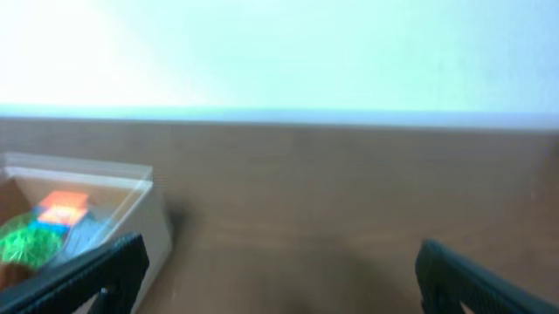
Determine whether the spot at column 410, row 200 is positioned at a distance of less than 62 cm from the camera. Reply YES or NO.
YES
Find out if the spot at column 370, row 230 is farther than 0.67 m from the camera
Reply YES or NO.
NO
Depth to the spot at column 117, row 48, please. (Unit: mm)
563 mm or so.
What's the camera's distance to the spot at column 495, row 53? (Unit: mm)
I'd say 512 mm.
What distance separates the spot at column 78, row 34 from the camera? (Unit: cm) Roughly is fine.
I'd estimate 56 cm.
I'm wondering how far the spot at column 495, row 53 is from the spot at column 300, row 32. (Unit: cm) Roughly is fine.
~36 cm
